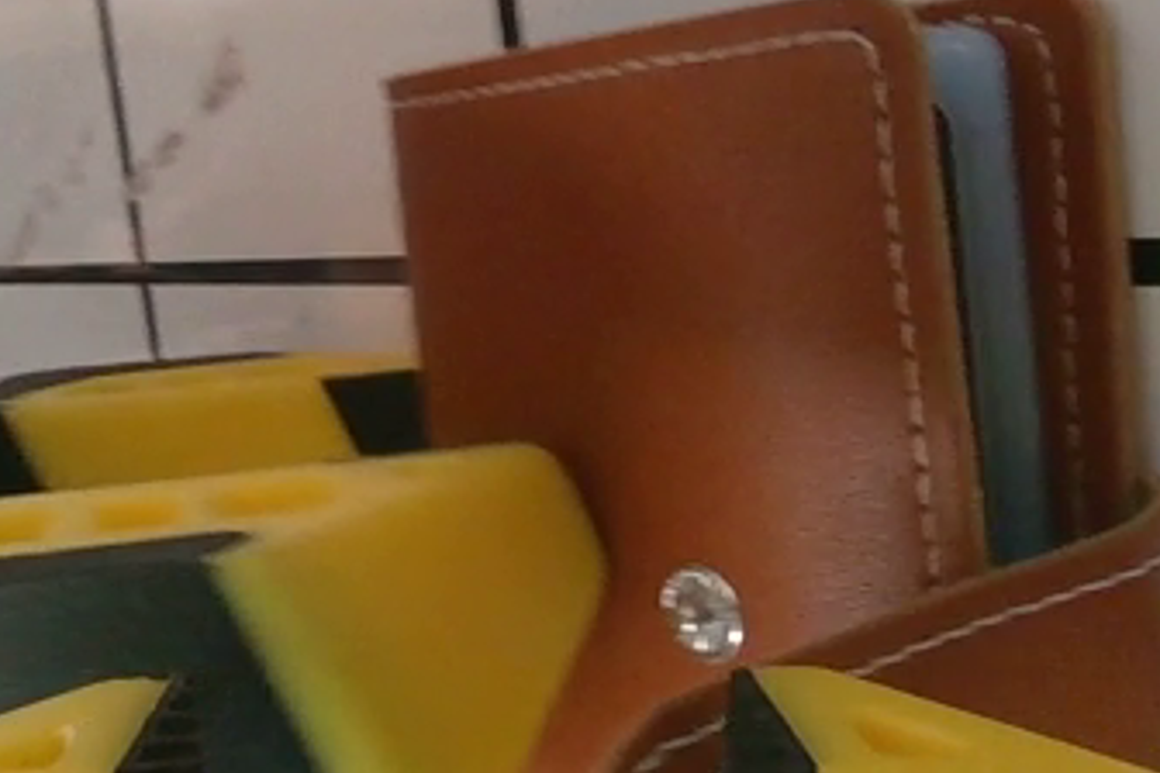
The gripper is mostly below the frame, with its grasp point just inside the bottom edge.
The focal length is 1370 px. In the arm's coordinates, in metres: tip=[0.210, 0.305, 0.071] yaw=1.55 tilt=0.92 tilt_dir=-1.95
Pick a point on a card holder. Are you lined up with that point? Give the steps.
Card holder: pixel (709, 298)
Going straight down, the gripper lands at: (809, 583)
Offset right in the picture ≈ -0.011 m
Offset up in the picture ≈ 0.024 m
Picture right, in the arm's axes = (cos(yaw), sin(yaw)) = (cos(1.55), sin(1.55)) = (0.021, 1.000)
Picture up, in the arm's axes = (-sin(yaw), cos(yaw)) = (-1.000, 0.021)
Move = offset right × picture right + offset up × picture up = -0.011 × (0.021, 1.000) + 0.024 × (-1.000, 0.021) = (-0.024, -0.010) m
Goal = tip + move = (0.210, 0.305) + (-0.024, -0.010) = (0.186, 0.295) m
Distance to move = √((-0.024)² + (-0.010)²) = 0.026 m
Lined up (within 0.02 m)? 0.026 ≥ 0.02, so no
